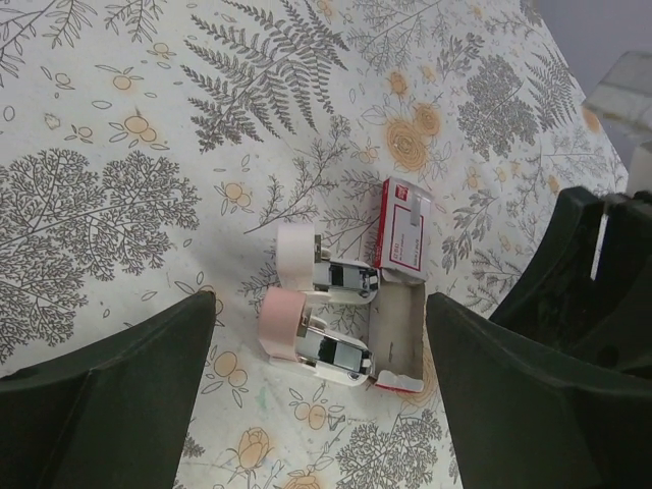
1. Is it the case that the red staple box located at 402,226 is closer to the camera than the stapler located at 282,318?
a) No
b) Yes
a) No
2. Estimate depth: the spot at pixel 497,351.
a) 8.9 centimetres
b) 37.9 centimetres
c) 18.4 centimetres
a) 8.9 centimetres
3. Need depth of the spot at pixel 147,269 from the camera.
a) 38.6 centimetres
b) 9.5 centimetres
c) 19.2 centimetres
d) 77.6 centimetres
c) 19.2 centimetres
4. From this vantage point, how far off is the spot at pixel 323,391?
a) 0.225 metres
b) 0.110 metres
a) 0.225 metres
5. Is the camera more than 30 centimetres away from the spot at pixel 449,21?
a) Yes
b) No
a) Yes
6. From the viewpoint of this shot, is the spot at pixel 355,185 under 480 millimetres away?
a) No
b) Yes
b) Yes
